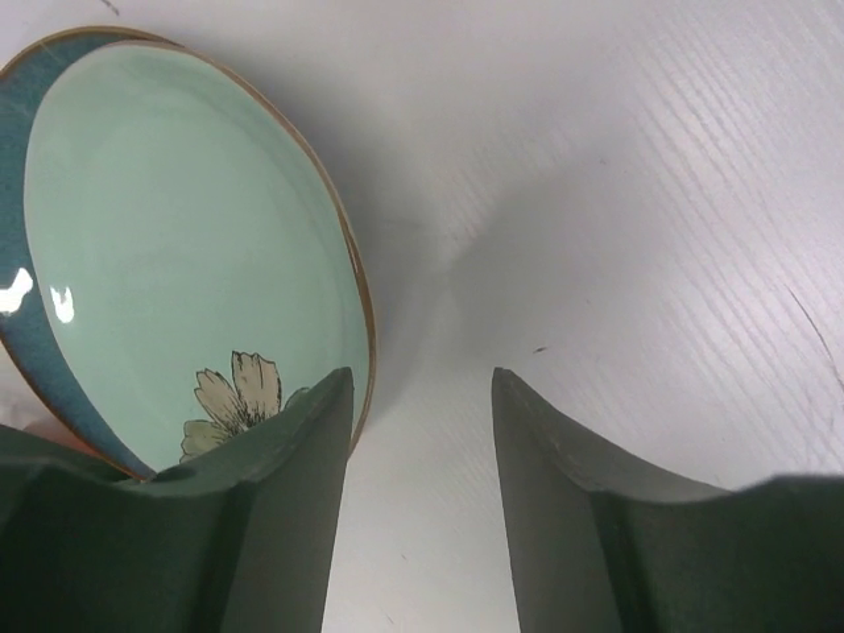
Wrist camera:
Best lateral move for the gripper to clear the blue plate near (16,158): right.
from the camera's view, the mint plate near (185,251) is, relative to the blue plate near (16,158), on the right.
